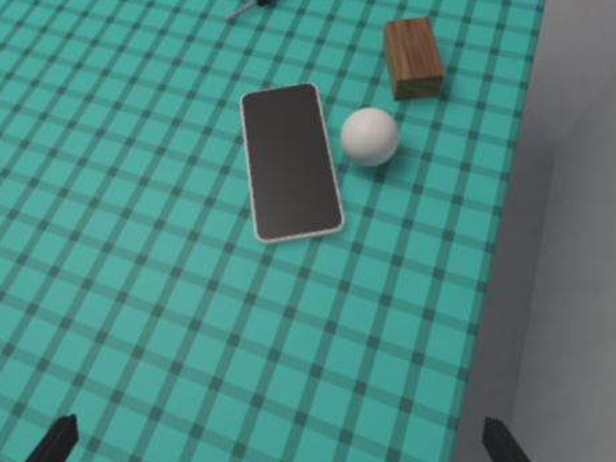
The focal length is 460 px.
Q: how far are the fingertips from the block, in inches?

14.6 inches

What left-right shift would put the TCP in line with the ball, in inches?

Right: 2.6 inches

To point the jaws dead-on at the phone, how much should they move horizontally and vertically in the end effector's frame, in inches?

Right: 0.0 inches, up: 0.6 inches

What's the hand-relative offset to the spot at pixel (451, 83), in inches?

Right: 6.1 inches, up: 3.4 inches, forward: 13.9 inches

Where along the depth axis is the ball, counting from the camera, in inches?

14.5 inches

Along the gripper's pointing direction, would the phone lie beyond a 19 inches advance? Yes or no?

No

